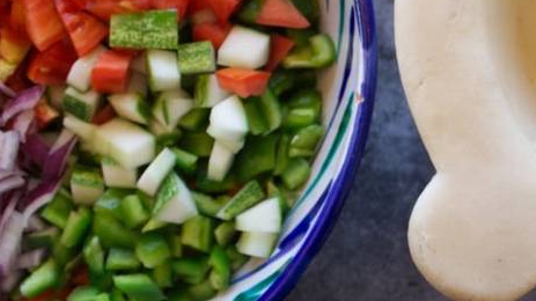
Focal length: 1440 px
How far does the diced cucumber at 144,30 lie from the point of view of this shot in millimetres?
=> The diced cucumber at 144,30 sits about 408 millimeters away.
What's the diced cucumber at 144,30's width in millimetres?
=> 10 millimeters wide.
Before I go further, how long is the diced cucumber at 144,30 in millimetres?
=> Around 19 millimeters, longest side.
